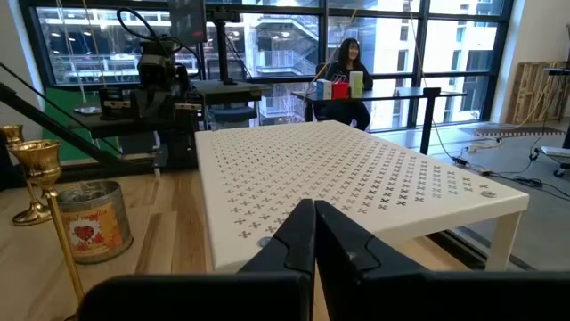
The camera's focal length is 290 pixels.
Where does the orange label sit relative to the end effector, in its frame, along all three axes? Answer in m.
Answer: 0.266 meters left, 0.150 meters down and 0.217 meters forward.
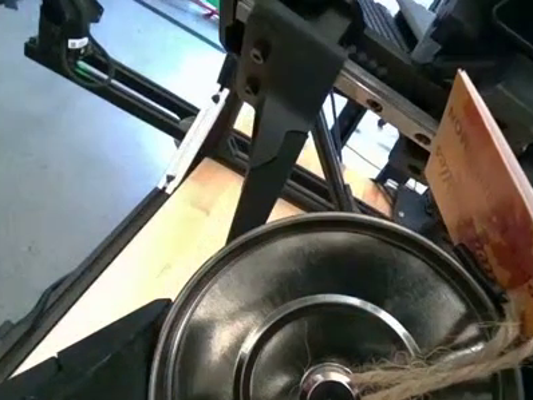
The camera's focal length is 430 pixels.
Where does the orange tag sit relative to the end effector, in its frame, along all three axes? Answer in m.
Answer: 0.028 meters right, 0.032 meters up and 0.016 meters back.
